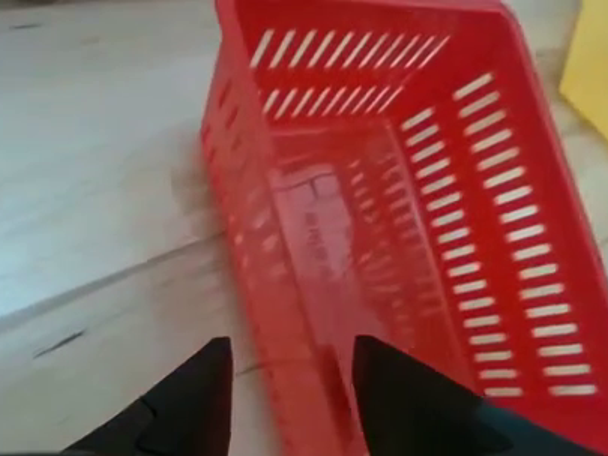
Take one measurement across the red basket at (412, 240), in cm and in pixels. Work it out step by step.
Real size: about 11.1 cm
Edge pixels: (240, 288), (571, 183)
Size in pixels = sqrt((571 - 240)^2 + (288 - 183)^2) = 347 px
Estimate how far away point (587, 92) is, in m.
0.258
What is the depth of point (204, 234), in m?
0.162
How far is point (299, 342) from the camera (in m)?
0.126
